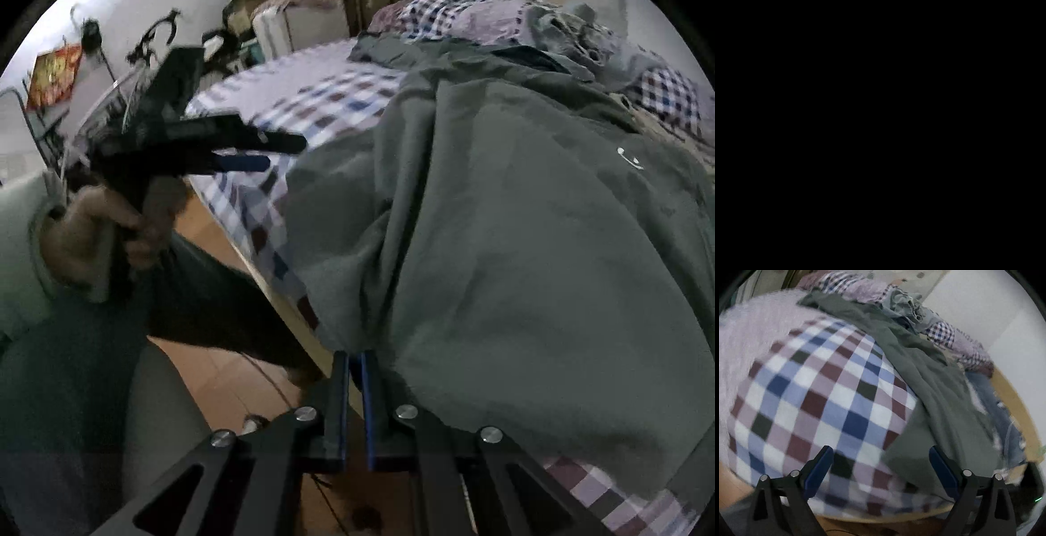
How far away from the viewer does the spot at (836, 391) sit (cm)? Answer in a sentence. From the viewpoint of this photo, the spot at (836, 391) is 14.3 centimetres away.
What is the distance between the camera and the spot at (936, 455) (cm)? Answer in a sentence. In this image, the depth of the spot at (936, 455) is roughly 9.6 centimetres.
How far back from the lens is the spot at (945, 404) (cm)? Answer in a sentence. Relative to the camera, the spot at (945, 404) sits at a depth of 23.3 centimetres.
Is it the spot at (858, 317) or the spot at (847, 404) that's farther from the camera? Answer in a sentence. Of the pair the spot at (858, 317) and the spot at (847, 404), the one farther out is the spot at (858, 317).
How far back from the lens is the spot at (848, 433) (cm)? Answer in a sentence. The z-distance from the camera to the spot at (848, 433) is 13.3 centimetres.
